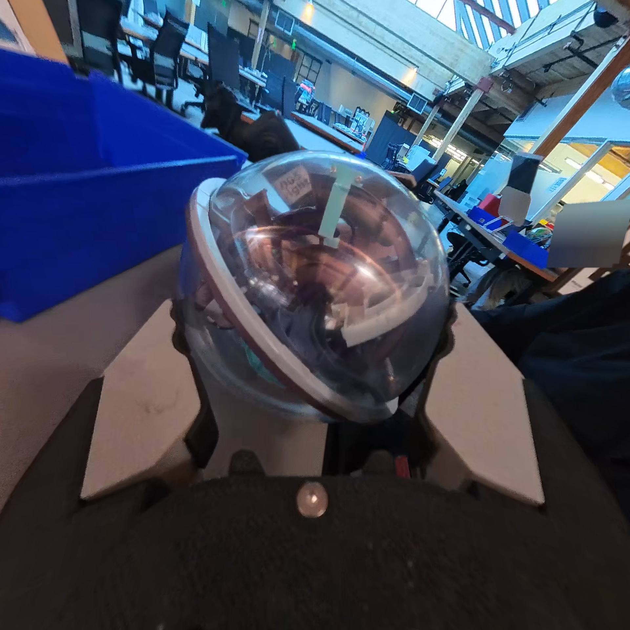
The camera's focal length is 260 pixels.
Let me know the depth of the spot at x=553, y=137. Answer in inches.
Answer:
130.2in
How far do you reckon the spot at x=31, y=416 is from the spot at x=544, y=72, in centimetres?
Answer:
790.8cm
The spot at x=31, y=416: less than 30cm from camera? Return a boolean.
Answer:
true
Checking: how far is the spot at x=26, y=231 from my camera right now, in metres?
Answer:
0.143m
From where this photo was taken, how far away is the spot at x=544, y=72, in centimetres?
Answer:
488.7cm
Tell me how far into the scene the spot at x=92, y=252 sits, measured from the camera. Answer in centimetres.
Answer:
19.6cm
